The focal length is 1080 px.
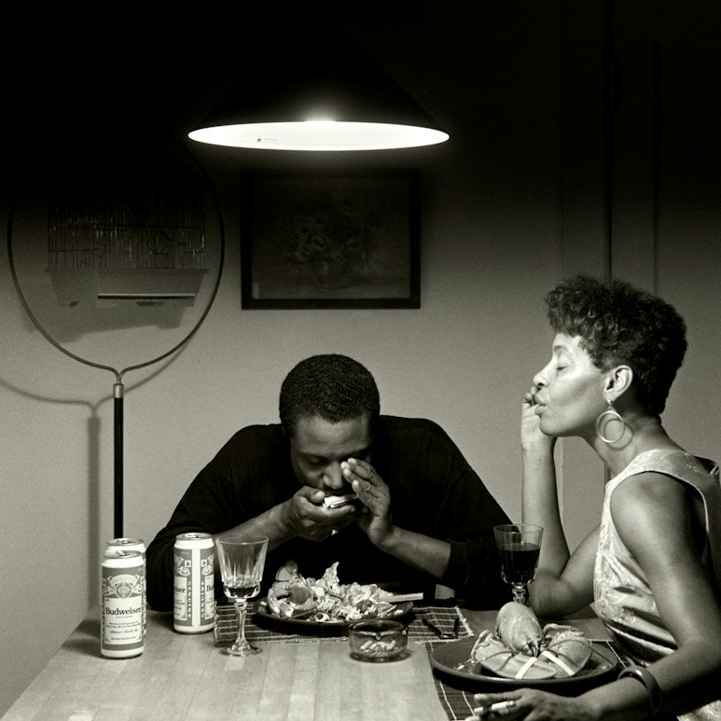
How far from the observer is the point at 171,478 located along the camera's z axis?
9.61ft

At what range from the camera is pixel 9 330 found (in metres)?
2.92

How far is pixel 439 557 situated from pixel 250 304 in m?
1.13

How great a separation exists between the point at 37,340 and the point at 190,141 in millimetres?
672

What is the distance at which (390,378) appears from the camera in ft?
9.42

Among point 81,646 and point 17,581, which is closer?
point 81,646

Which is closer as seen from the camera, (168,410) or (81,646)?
(81,646)

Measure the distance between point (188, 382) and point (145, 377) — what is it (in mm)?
118

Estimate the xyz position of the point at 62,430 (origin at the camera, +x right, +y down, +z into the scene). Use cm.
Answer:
(-80, 19, 294)

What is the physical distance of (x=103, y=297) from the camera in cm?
286

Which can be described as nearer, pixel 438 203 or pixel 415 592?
pixel 415 592

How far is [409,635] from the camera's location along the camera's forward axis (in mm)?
1696

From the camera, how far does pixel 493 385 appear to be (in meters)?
2.86

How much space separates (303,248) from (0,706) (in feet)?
4.90

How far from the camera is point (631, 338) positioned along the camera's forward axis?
1680 mm

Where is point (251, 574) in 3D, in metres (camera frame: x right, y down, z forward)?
(-0.16, 0.32, 1.61)

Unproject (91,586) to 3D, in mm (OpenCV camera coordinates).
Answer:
(-728, 612, 2972)

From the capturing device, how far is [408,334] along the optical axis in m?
2.87

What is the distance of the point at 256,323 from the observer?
2890mm

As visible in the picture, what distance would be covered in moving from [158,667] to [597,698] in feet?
2.14

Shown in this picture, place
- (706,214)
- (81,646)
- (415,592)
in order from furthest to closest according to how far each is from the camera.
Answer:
1. (706,214)
2. (415,592)
3. (81,646)

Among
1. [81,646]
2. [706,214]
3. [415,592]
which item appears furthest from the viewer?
[706,214]

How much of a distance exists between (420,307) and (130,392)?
0.81m
